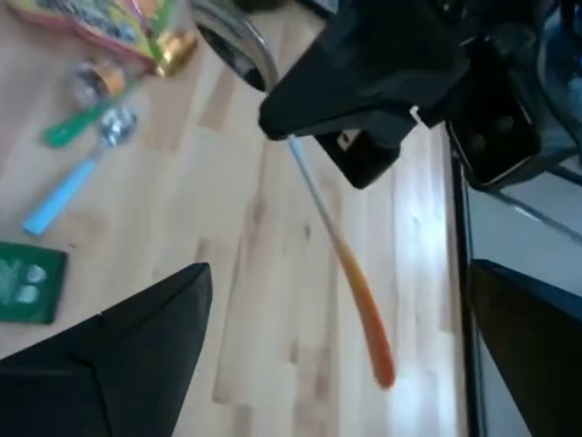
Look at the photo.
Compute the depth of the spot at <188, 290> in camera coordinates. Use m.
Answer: 0.089 meters
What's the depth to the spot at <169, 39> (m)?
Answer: 0.447 meters
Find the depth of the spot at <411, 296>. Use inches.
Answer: 21.3 inches
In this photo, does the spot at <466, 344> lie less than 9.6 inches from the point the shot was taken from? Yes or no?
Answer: No
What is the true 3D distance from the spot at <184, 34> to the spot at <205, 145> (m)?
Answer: 0.147 meters
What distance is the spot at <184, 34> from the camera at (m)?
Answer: 0.484 meters
